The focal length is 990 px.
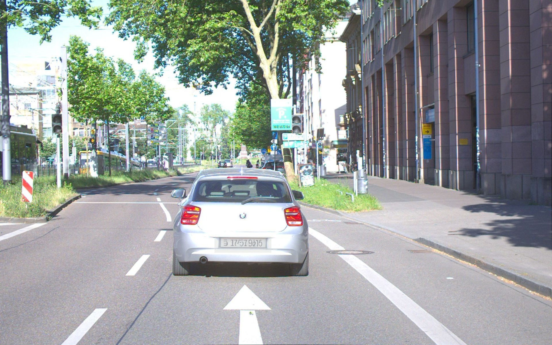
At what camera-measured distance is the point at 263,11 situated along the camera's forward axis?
58.5 meters

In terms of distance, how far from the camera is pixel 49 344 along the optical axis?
8102 mm

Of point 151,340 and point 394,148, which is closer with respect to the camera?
point 151,340

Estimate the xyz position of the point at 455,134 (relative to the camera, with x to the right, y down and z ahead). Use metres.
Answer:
(7.94, -1.49, 43.12)

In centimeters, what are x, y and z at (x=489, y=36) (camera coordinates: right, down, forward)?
(746, -456, 3409)

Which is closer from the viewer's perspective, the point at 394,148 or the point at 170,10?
the point at 170,10

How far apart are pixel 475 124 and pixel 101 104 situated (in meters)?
26.1

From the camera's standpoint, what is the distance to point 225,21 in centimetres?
5151

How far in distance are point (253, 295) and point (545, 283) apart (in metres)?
3.48

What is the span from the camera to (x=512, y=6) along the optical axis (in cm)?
3075

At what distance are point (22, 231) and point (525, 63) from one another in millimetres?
16475

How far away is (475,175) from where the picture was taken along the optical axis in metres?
39.3

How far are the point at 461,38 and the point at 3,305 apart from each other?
1250 inches

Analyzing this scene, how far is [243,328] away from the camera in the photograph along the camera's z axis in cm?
903

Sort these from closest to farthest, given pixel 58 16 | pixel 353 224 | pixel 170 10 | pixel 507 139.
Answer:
pixel 353 224
pixel 58 16
pixel 507 139
pixel 170 10

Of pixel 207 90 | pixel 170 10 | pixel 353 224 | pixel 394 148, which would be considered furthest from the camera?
pixel 207 90

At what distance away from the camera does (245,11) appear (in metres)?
60.8

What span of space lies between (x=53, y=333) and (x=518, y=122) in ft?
77.4

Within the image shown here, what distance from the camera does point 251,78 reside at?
242 ft

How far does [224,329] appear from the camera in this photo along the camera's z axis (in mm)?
8901

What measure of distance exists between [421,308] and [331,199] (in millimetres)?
20801

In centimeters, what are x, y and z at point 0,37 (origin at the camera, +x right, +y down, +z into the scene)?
(-867, -415, 3122)

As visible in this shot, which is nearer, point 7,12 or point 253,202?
point 253,202
